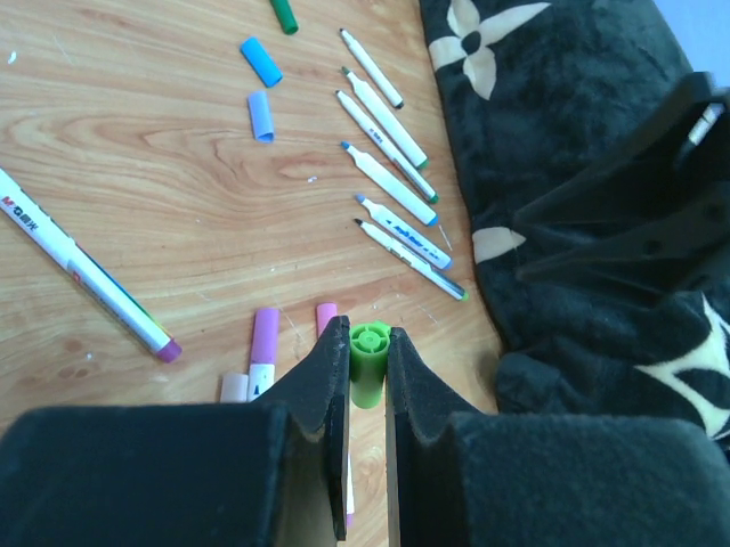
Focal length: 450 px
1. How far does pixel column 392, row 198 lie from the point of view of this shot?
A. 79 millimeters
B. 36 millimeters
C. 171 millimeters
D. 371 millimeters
D
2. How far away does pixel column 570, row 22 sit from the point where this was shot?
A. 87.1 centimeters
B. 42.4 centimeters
B
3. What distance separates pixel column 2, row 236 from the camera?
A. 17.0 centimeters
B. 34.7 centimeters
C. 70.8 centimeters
A
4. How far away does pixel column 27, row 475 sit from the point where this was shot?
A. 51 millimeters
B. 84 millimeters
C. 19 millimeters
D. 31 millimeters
D
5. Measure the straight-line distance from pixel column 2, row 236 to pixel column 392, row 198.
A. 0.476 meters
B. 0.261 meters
B
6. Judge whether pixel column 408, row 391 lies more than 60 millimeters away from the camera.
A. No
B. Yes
B
